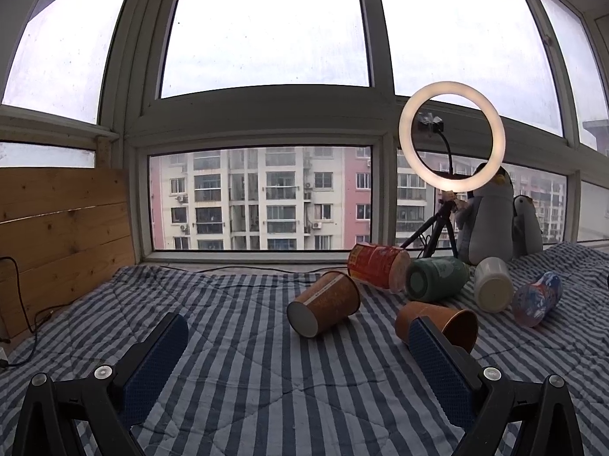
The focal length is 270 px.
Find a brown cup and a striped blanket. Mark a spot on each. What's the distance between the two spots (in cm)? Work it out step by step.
Brown cup: pixel (332, 299), depth: about 33.5 cm
Striped blanket: pixel (337, 419), depth: about 19.1 cm
Difference in the image plane: about 7.7 cm
Depth difference = 33.5 - 19.1 = 14.4 cm
Straight-line distance = sqrt(difference in the image plane^2 + depth difference^2) = sqrt(7.7^2 + 14.4^2) = 16.3 cm
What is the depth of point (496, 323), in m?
0.311
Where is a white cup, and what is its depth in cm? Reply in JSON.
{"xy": [494, 291], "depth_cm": 33.8}
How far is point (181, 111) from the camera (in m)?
0.610
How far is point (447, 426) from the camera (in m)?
0.159
